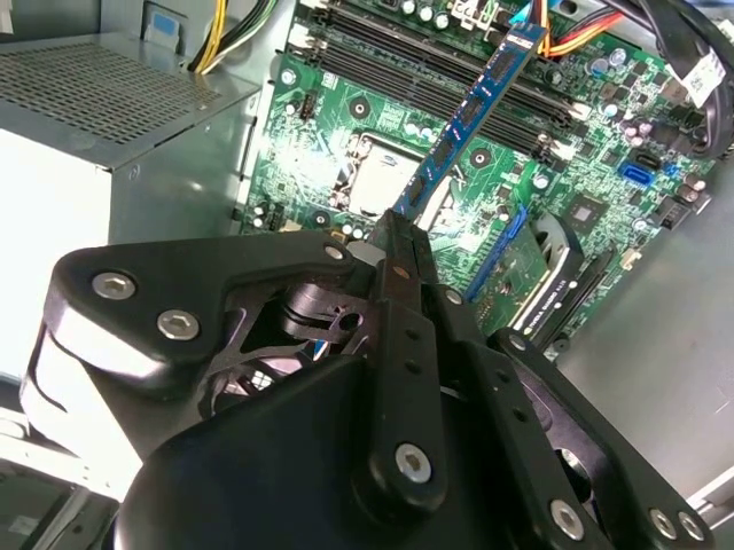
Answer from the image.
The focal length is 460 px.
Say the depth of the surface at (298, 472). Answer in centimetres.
Approximately 6.2 centimetres
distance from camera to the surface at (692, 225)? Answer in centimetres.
Approximately 25.2 centimetres
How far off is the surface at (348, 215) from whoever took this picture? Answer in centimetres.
Approximately 29.2 centimetres
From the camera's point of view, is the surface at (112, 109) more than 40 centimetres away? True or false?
False
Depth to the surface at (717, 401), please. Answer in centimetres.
Approximately 20.2 centimetres
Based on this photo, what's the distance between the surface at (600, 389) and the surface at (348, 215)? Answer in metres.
Approximately 0.192 metres
